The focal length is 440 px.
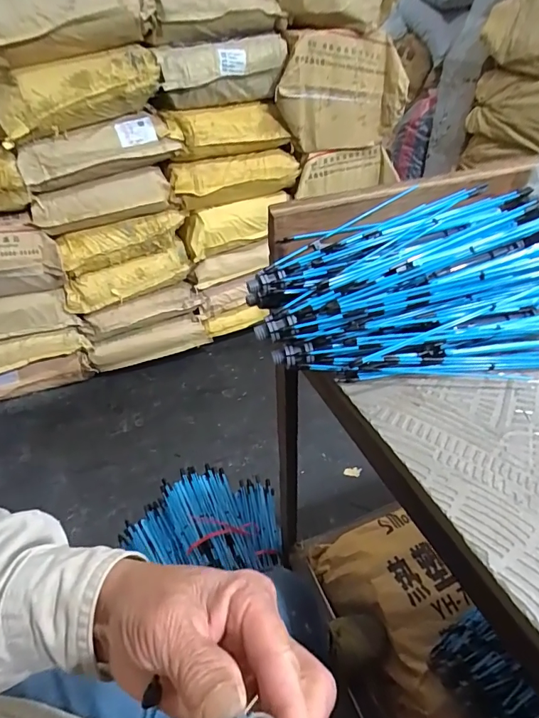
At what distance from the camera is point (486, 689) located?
1.887 feet

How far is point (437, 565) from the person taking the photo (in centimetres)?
81.4

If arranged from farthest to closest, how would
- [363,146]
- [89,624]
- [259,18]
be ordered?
[363,146] > [259,18] > [89,624]

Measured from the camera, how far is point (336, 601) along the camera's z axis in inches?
32.98

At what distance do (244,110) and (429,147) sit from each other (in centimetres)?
150.5

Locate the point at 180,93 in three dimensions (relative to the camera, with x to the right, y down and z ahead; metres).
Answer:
(-0.250, -0.749, 1.229)

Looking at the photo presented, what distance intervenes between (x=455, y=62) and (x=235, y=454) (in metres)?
2.161

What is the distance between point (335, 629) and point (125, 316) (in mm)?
1088

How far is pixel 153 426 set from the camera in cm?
134.1

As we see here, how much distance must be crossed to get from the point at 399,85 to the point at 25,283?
1269mm

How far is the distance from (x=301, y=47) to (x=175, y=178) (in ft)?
1.678

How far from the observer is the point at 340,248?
0.433 meters

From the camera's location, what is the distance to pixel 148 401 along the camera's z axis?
56.71 inches

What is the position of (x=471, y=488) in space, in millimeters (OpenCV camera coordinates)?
(148, 94, 319)

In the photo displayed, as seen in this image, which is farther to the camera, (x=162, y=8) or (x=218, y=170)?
(x=218, y=170)

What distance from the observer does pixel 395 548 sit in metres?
0.854

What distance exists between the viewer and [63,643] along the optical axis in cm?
22.3

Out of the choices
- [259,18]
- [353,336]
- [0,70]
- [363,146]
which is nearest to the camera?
[353,336]

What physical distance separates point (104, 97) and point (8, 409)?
99.1cm

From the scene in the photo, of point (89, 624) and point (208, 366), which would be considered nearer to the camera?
point (89, 624)

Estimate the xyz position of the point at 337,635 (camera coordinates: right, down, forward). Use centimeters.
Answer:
(12.0, 48.9, 77.0)

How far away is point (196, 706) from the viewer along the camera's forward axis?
0.156m

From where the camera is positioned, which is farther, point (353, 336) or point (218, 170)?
point (218, 170)
